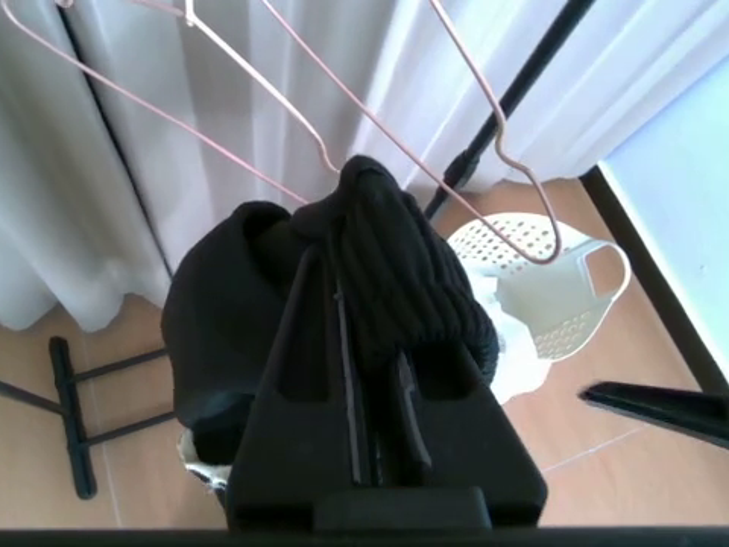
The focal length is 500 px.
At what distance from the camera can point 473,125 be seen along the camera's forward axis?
47.42 inches

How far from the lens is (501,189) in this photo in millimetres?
1747

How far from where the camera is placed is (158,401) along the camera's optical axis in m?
1.260

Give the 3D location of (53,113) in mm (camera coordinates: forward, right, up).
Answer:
(674, -443, 230)

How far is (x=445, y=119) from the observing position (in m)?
1.079

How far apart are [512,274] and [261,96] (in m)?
0.976

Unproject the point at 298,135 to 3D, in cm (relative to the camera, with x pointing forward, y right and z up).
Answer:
(101.1, -13.5, 28.0)

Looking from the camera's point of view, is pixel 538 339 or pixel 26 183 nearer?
pixel 26 183

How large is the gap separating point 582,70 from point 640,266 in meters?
0.804

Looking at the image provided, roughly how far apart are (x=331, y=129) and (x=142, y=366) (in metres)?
0.812

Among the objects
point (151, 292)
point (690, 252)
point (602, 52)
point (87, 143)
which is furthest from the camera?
point (690, 252)

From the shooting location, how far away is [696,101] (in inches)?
55.02

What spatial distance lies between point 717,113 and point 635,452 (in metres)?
0.931

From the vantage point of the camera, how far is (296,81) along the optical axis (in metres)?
0.868

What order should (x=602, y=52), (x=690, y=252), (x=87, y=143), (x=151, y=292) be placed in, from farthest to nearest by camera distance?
1. (x=690, y=252)
2. (x=151, y=292)
3. (x=602, y=52)
4. (x=87, y=143)

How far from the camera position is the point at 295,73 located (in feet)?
2.805

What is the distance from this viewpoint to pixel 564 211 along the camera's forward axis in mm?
1745

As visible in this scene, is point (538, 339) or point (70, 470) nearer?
point (70, 470)

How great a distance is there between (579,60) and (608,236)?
31.70 inches

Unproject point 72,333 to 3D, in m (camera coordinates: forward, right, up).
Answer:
(1.284, -0.791, -0.163)

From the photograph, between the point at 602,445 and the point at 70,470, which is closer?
the point at 70,470

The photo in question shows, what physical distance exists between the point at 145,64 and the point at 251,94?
0.176 metres

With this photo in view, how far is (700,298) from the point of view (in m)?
1.540
